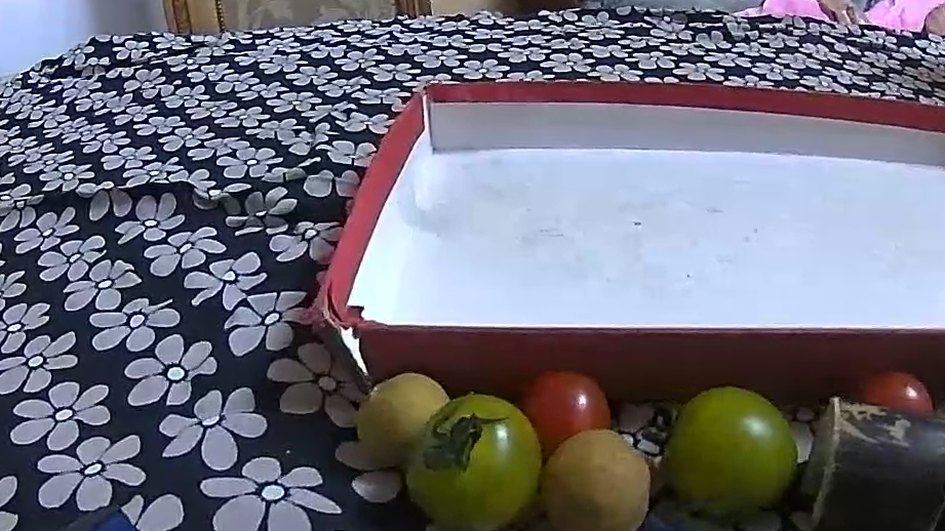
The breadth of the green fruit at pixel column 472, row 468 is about 3 cm.
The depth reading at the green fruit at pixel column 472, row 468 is 17 cm.
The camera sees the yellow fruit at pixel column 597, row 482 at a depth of 17 cm.
